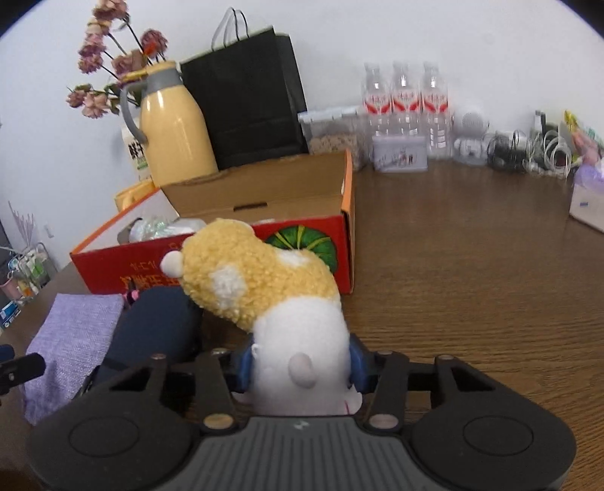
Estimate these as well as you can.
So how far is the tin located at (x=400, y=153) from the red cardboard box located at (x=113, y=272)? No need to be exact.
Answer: 49 centimeters
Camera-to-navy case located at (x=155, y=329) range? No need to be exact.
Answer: 16 centimeters
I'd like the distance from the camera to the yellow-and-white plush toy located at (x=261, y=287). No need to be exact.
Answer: 14 centimeters
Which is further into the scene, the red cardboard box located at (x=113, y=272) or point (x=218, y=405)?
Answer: the red cardboard box located at (x=113, y=272)
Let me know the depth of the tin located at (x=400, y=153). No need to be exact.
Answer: 46 centimeters
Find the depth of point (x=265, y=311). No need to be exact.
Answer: 13 centimeters
